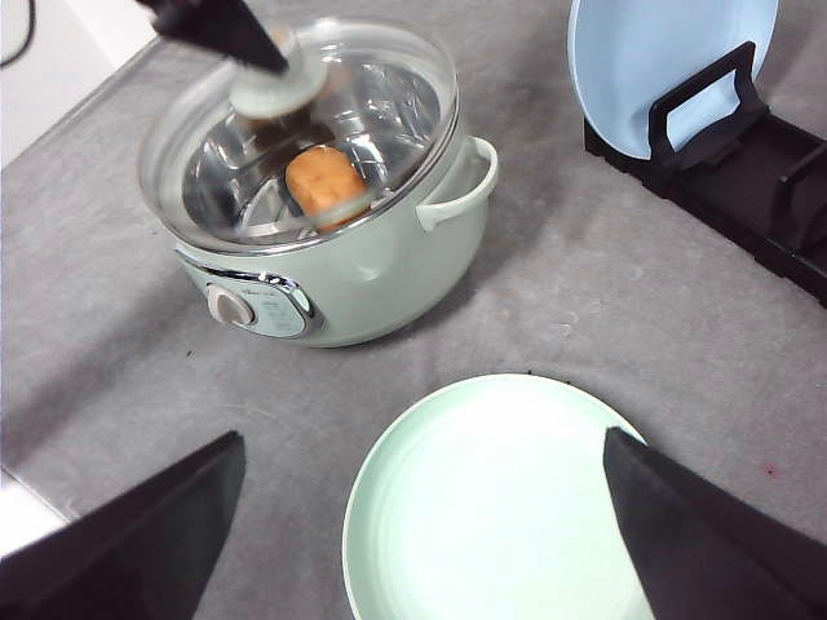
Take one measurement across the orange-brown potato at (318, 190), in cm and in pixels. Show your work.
Physical size: about 5.7 cm
Opposite edges: (297, 205), (354, 167)
Size in the image = sqrt((354 - 297)^2 + (205 - 167)^2) = 69 px
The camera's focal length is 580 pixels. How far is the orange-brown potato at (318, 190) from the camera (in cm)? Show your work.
Depth = focal length * physical size / size in the image = 580 * 5.7 / 69 = 47.9 cm
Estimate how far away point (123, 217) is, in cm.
65.6
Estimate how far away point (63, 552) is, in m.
0.077
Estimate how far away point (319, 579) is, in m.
0.380
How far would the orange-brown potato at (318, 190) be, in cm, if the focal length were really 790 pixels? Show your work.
Depth = focal length * physical size / size in the image = 790 * 5.7 / 69 = 65.3 cm
